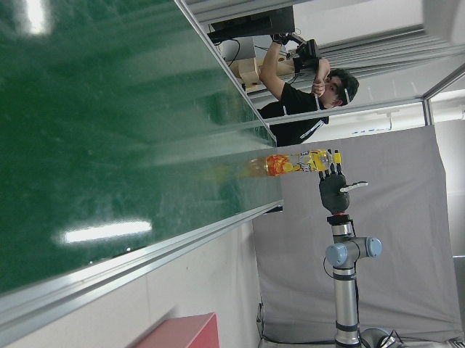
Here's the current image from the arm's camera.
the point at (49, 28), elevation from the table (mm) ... 0
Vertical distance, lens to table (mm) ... 115
